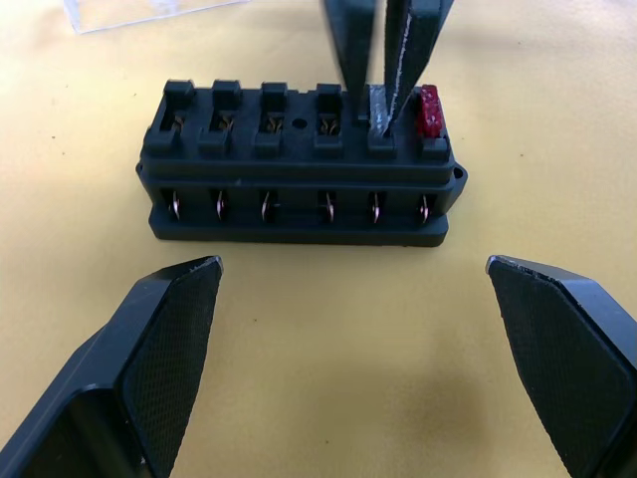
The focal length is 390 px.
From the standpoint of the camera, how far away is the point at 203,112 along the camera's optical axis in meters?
0.13

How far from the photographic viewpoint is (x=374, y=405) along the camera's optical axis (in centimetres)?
10.2

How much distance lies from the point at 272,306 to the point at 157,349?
0.06m

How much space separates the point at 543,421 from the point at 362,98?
0.10 meters

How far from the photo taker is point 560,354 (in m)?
0.07

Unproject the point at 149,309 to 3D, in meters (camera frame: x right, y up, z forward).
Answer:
(-0.028, -0.012, 0.066)

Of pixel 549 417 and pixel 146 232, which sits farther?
pixel 146 232

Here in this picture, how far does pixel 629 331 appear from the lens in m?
0.06

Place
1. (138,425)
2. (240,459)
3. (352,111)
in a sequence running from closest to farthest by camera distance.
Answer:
(138,425) → (240,459) → (352,111)

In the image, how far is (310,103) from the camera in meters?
0.13

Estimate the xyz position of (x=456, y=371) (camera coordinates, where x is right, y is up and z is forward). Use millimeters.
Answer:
(37, -36, 105)

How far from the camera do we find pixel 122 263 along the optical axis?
0.13 m

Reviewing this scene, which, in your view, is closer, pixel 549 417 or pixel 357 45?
pixel 549 417

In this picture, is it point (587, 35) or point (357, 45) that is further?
point (587, 35)

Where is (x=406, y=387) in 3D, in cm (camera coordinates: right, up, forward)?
(2.4, -4.0, 10.4)

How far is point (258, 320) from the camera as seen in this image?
0.12 metres

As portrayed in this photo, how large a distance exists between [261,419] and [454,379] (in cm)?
5.2

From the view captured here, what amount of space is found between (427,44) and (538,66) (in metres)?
0.12

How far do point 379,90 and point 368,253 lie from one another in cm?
5.2

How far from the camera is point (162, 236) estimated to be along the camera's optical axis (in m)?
0.13

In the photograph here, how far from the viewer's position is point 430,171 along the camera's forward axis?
4.52 inches

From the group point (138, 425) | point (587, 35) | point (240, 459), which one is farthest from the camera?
point (587, 35)

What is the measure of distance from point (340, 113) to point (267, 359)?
0.08m
